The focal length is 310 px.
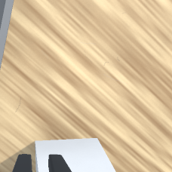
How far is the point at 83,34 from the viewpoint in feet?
0.737

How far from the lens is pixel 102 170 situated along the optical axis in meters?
0.205

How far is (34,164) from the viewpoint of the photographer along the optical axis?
0.246 m

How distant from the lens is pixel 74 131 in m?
0.245

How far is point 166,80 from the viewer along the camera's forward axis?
248 mm

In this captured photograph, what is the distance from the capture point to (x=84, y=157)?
0.220 meters

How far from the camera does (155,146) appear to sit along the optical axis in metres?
0.262
